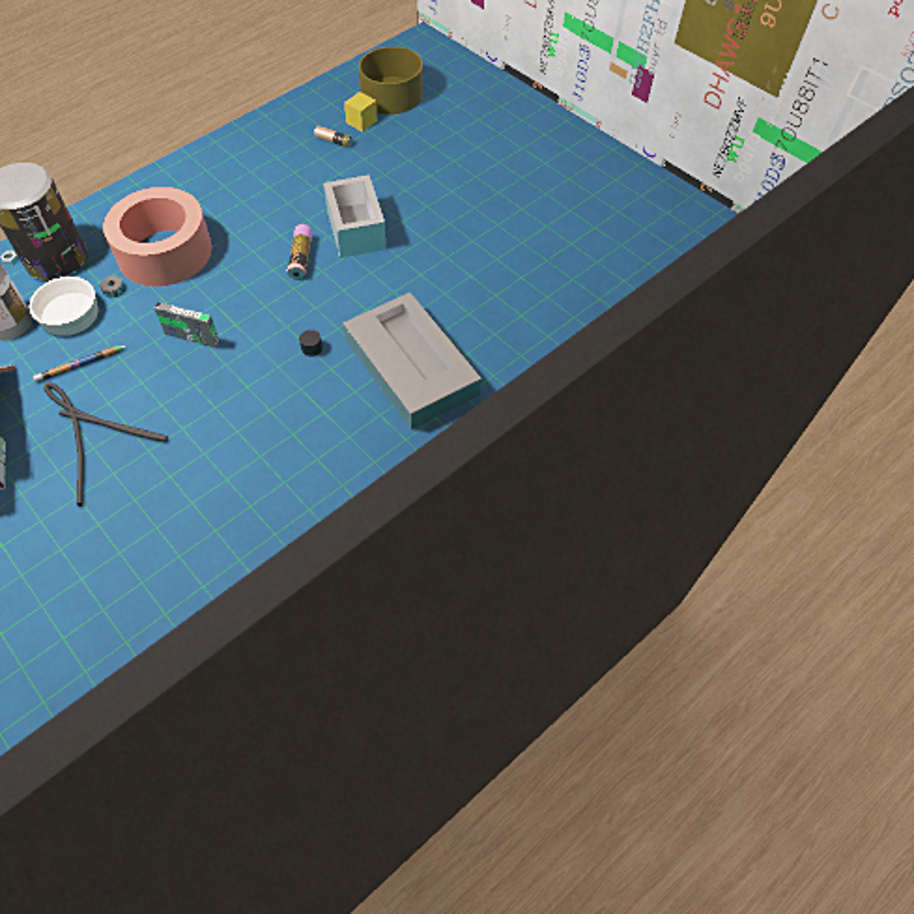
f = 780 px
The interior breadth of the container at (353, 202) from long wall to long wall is 0.038 m.
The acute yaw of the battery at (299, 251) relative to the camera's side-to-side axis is 88 degrees.
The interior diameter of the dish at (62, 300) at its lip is 0.067 m.
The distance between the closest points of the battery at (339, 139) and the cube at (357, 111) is 0.027 m.
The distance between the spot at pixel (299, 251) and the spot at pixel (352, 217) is 0.090 m.
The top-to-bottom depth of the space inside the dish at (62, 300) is 0.019 m.
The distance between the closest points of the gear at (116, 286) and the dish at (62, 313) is 0.010 m.
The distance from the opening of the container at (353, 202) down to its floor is 0.032 m.
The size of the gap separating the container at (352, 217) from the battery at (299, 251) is 0.025 m.
